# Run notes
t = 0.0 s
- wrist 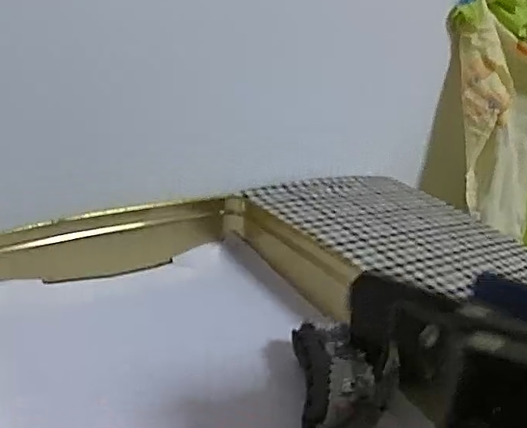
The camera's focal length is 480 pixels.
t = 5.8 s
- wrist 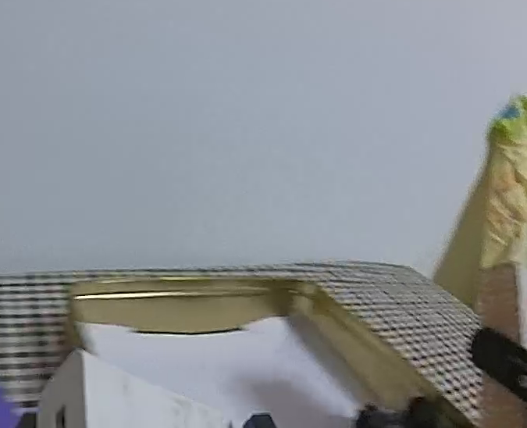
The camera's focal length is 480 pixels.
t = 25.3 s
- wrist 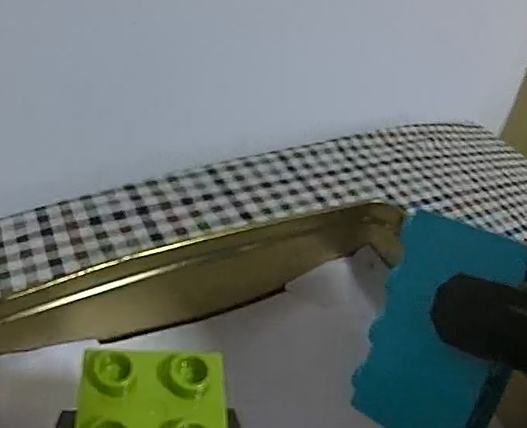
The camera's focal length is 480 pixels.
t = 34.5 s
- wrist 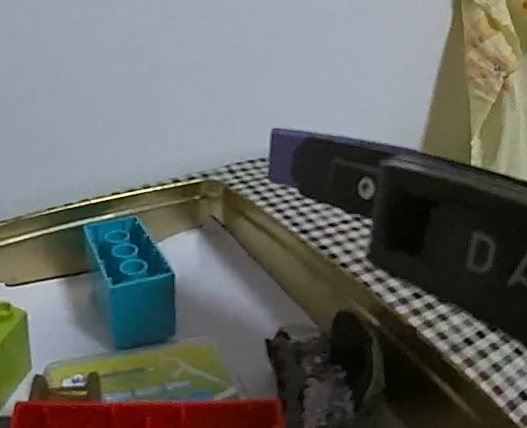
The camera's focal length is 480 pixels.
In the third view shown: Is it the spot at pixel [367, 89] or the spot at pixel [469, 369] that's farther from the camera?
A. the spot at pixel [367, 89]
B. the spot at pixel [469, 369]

A

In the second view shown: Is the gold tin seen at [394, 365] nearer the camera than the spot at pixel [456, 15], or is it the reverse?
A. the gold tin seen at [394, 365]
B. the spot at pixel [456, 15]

A

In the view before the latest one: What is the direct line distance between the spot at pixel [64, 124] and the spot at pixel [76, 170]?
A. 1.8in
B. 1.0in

A

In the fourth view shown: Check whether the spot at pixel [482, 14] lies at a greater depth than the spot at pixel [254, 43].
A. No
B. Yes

B

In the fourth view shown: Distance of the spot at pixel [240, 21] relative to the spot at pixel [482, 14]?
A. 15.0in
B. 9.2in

A

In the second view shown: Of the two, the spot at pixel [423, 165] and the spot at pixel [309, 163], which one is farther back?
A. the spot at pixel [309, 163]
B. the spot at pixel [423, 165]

B

